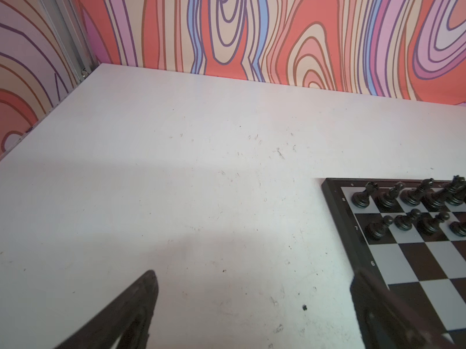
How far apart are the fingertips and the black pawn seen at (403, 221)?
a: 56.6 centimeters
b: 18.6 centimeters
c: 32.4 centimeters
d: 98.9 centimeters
b
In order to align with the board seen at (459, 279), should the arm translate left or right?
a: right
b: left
a
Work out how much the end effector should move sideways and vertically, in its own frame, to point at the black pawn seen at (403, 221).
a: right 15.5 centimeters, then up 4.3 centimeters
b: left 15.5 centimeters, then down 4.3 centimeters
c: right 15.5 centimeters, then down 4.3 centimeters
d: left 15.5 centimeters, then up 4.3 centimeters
c
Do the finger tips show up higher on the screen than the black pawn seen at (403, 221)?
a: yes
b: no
b
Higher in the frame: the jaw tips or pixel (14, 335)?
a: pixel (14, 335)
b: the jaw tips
b
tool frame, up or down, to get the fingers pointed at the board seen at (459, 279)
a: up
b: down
b
